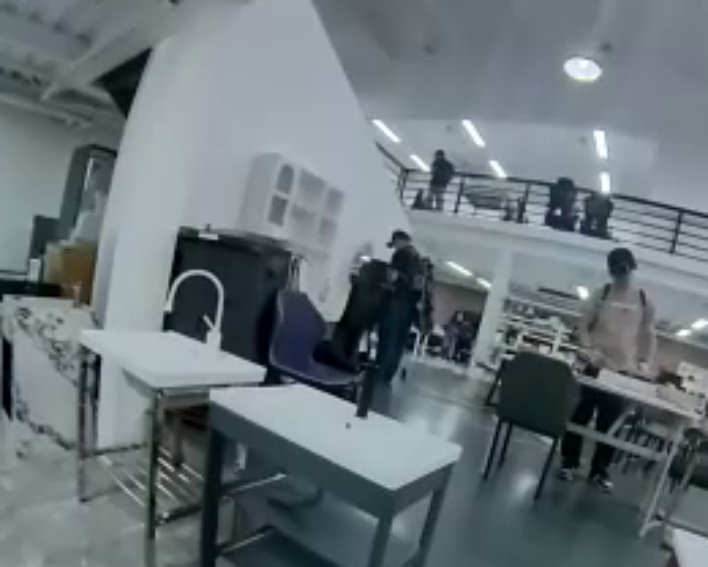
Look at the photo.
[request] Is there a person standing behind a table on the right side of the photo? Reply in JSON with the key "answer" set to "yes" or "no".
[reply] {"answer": "yes"}
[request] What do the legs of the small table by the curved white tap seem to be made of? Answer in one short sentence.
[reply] They seem to be made of shiny metal.
[request] Does the camera see pixel (393, 107) at a greater distance than pixel (390, 219)? Yes or no?
[reply] Yes
[request] What depth does the camera see the white tabletop at (330, 440) at? Round it.
[reply] Somewhere near 1.0 m.
[request] depth check: pixel (298, 235) vs pixel (543, 94), which is farther
[reply] Pixel (543, 94) is deeper.
[request] Less than 4.1 m from the camera: is that where pixel (556, 410) is? Yes or no?
[reply] Yes
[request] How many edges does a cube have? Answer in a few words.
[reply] Twelve edges
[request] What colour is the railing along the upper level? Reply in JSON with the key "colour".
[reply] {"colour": "black"}
